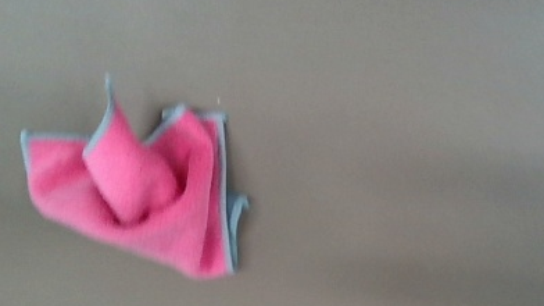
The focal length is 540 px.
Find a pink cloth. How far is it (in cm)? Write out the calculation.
Pixel: (150, 198)
Opposite edges: (21, 141), (246, 207)
Apparent size = √((246 − 21)² + (207 − 141)²) = 234 px
Actual size ≈ 19.1 cm
Distance from the camera = focal length × actual size / apparent size = 540 × 19.1 / 234 = 44.1 cm
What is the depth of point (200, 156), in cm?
41.4
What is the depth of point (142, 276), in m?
0.474
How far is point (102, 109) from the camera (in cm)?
43.1
